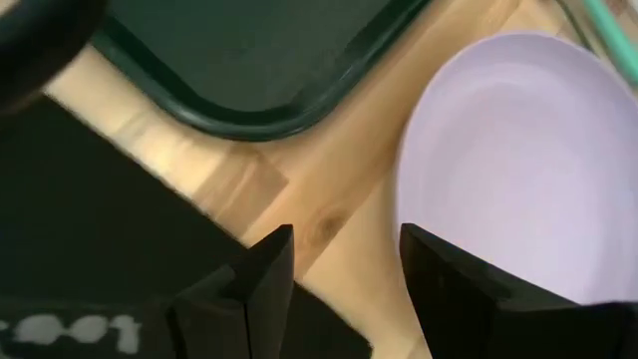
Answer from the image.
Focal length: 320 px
### Going 0.2 meters along the direction the fingers point: short of the plate at 508,171 still?
No

### Does the plate at 508,171 appear on the right-hand side relative to the gripper?
Yes

